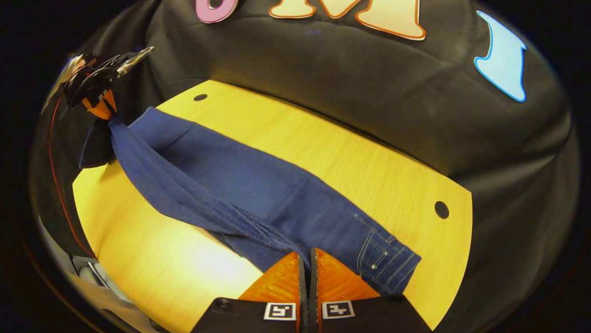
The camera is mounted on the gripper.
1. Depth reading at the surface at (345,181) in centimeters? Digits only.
35.0
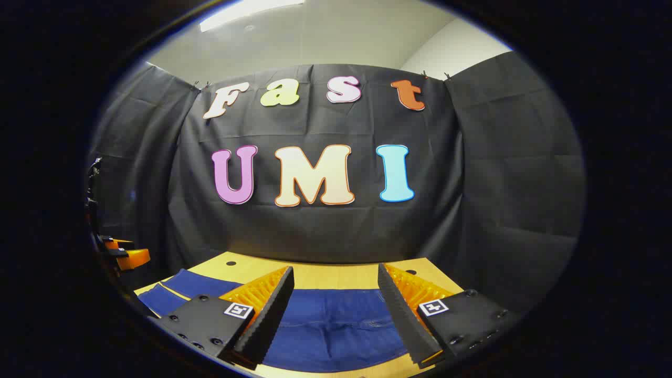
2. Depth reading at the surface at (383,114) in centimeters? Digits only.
72.9
